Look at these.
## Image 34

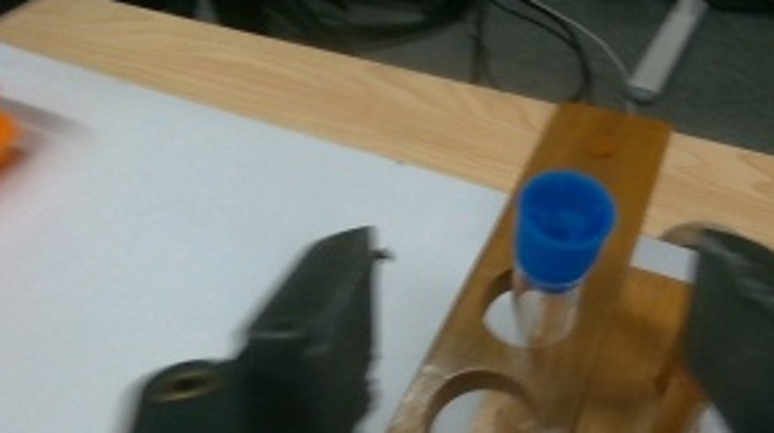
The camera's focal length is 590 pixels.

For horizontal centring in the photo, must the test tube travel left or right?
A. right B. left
B.
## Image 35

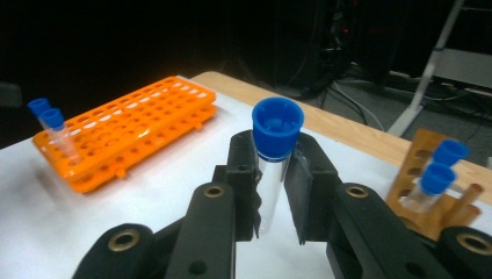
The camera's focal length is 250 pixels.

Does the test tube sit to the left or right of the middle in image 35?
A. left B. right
A.
